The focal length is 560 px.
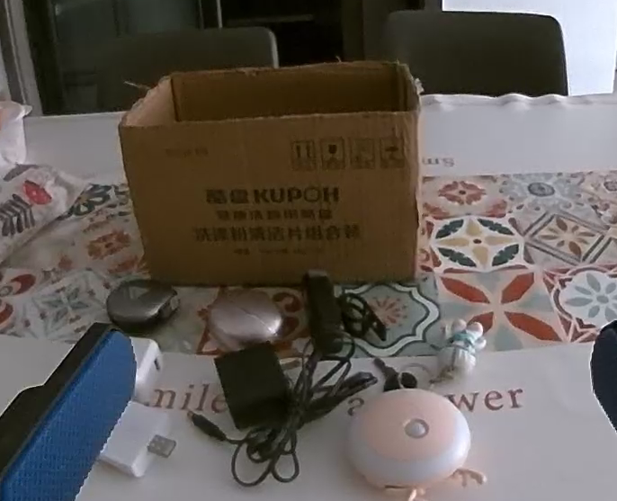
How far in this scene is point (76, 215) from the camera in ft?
1.989

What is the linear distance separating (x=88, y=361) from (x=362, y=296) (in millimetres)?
362

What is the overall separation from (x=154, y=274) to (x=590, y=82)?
1.639 metres

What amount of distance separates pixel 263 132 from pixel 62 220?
33.3 centimetres

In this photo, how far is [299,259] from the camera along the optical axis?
44.8cm

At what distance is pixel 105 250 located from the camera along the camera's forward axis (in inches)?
21.16

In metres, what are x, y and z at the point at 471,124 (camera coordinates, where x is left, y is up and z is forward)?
(-0.230, 0.175, 0.744)

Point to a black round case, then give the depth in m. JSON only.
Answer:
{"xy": [144, 306], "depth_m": 0.419}

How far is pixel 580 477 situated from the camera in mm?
279

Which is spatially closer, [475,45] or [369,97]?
[369,97]

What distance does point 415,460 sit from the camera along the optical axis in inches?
10.98

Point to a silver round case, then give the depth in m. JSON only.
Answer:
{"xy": [247, 317], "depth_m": 0.396}

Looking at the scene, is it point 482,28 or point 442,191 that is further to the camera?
point 482,28

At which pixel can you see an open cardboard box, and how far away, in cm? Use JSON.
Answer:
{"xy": [272, 178], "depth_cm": 40.6}

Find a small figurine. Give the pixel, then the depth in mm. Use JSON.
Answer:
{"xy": [466, 344], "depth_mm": 354}

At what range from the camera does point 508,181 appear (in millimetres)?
589

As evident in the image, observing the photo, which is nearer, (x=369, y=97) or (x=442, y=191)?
(x=369, y=97)

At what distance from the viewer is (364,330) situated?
1.326ft

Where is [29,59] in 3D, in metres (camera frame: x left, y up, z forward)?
(1.062, 0.666, 1.796)

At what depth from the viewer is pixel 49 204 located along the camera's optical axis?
1.883 feet

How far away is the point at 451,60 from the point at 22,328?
873mm

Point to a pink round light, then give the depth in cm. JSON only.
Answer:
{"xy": [409, 441], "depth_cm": 28.6}
